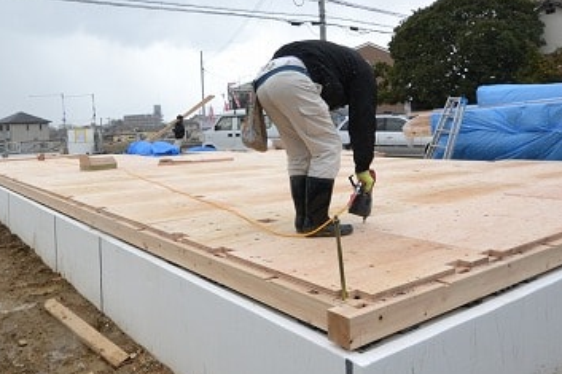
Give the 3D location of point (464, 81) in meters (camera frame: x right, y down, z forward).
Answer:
(6.98, -4.09, 18.41)

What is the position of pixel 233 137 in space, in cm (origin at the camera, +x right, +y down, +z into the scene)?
(-127, -134, 1253)

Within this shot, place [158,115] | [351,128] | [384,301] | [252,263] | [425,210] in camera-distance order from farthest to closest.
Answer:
[158,115], [425,210], [351,128], [252,263], [384,301]

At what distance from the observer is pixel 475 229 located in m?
2.35

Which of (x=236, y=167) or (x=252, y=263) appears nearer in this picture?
(x=252, y=263)

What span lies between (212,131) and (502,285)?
12099 millimetres

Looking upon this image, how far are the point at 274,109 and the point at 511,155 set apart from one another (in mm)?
5278

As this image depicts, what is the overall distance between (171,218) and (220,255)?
2.74ft

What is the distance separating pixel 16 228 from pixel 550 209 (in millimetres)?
4455

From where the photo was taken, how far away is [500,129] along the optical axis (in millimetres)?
6702

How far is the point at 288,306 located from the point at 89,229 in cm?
192

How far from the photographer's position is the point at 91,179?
16.1 feet

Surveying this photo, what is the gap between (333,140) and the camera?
2243 mm

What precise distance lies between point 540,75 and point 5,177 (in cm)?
1689

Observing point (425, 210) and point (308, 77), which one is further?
point (425, 210)

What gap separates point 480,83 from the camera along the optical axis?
17977 millimetres

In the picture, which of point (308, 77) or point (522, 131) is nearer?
point (308, 77)

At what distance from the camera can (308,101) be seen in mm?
2115

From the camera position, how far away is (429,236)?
228 cm

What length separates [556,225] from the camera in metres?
2.38

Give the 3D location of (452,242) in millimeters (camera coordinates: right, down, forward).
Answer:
(731, 225, 2140)

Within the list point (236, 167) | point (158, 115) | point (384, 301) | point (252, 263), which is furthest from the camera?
point (158, 115)

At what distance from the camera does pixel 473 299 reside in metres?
1.74
